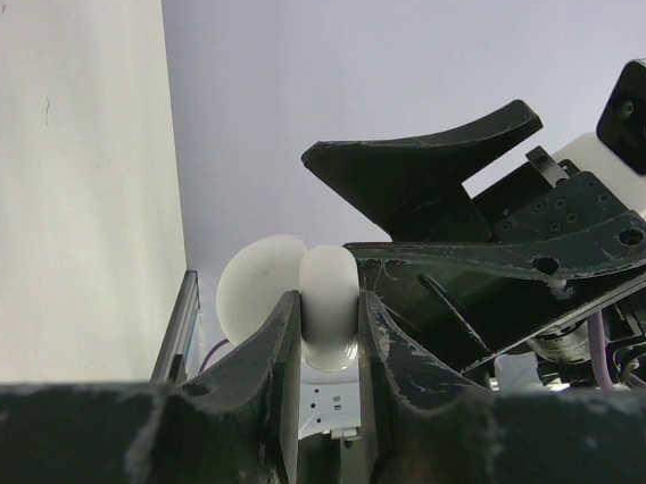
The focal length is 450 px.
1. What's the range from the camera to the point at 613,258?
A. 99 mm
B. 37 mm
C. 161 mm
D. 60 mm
C
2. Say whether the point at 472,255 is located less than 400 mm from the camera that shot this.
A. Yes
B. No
A
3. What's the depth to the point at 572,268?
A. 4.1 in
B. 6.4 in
B
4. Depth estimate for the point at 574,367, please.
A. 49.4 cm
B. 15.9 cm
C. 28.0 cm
C
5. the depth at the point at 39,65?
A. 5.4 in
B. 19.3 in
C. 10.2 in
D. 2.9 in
C
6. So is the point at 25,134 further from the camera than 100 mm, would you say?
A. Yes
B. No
A
